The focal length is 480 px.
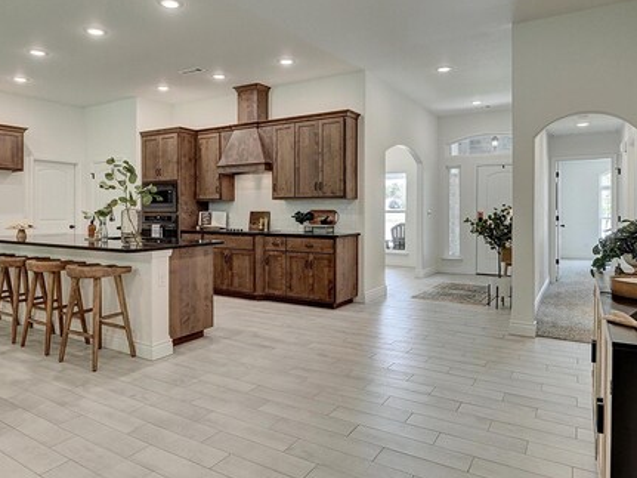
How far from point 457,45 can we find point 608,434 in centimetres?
463

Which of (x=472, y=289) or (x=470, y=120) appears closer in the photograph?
(x=472, y=289)

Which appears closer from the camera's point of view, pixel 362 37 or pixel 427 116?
pixel 362 37

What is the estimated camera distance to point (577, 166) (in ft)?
41.1

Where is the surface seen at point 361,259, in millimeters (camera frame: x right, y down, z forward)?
(550, 264, 6416)

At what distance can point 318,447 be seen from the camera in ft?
8.32

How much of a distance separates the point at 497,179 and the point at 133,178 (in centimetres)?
707

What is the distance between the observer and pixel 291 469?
91.4 inches

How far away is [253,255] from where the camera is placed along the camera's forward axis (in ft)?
21.2

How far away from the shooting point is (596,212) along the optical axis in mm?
12400

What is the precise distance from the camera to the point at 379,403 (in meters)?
3.13

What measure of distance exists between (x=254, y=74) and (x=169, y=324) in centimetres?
372

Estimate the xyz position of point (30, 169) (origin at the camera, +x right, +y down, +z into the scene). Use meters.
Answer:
(-4.60, -1.11, 7.28)

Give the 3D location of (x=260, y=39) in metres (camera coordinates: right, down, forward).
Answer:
(-0.62, -2.12, 4.96)

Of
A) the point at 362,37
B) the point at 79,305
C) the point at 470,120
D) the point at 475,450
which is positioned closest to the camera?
the point at 475,450

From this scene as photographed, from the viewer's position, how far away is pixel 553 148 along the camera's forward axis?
10.0m

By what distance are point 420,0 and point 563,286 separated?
579 centimetres

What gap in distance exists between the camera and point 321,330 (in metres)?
4.92

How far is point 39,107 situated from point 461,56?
254 inches

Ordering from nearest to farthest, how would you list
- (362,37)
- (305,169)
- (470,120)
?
(362,37)
(305,169)
(470,120)

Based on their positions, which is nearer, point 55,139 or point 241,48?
point 241,48

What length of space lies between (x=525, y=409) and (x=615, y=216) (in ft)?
24.0

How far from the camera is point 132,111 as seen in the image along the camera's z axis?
24.7ft
